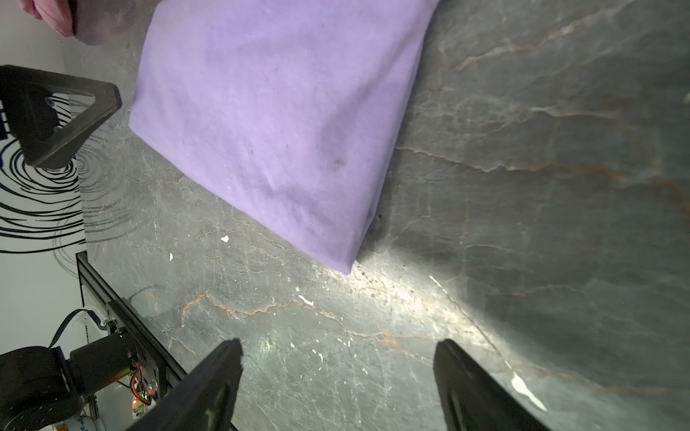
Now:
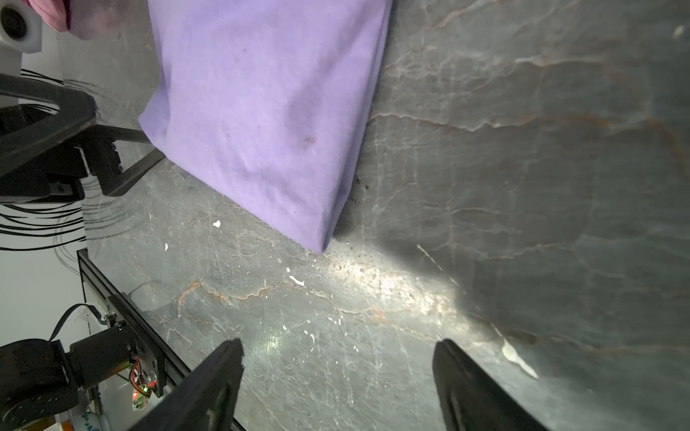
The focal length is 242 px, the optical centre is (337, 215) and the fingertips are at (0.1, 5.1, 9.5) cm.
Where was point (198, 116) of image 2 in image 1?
[215, 130]
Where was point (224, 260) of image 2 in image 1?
[231, 275]
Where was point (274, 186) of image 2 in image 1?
[301, 206]
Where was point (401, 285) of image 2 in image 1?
[412, 312]
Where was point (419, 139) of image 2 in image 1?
[434, 174]
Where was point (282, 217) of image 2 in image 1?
[308, 237]
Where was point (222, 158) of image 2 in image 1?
[243, 175]
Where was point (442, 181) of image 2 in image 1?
[455, 216]
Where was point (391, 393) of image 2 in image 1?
[399, 416]
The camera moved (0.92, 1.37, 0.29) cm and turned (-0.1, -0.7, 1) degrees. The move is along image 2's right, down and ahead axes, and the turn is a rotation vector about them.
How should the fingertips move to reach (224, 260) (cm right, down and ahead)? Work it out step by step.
In image 1: (231, 275)
Lens distortion: small, but non-square pixels can throw off triangulation
Depth by eye ≈ 21.7 cm
Right of the camera ≈ -10.2 cm
Down from the camera ≈ 3.8 cm
Offset = (right, down, depth) − fingertips = (-10.2, 3.8, 21.7) − (0.1, 5.1, 9.5) = (-10.3, -1.3, 12.2) cm
Between the fingers? no
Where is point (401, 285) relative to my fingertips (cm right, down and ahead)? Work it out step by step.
In image 1: (412, 312)
Lens distortion: small
Corrected for the turn = (412, 312) rotated by (0.1, 0.7, -1) degrees = (417, 311)
Disparity in y = 311 − 285 = 26 px
Pixels from centre = 311 − 215 = 96 px
Depth = (focal length × move down − pixels from centre × move ahead) / disparity = (242 × 1.37 − 96 × 0.29) / 26 = (331.54 − 27.84) / 26 = 303.7 / 26 = 11.7 cm
Right of the camera ≈ 3.1 cm
Down from the camera ≈ 3.2 cm
Offset = (right, down, depth) − fingertips = (3.1, 3.2, 11.7) − (0.1, 5.1, 9.5) = (3.0, -1.9, 2.2) cm
Between the fingers? no
